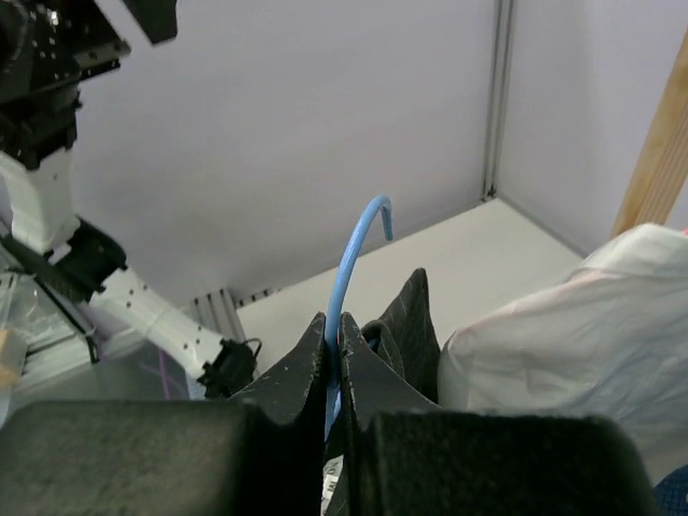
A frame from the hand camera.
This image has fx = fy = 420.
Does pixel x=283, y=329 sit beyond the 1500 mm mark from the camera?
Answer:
nope
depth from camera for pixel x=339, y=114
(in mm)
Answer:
Estimated at 840 mm.
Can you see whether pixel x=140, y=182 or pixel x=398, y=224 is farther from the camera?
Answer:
Pixel x=398, y=224 sits farther back.
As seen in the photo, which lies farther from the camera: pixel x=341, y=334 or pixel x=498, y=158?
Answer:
The more distant is pixel x=498, y=158.
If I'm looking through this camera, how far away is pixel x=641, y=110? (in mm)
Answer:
684 mm.
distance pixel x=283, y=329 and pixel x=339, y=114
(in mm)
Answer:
~449 mm
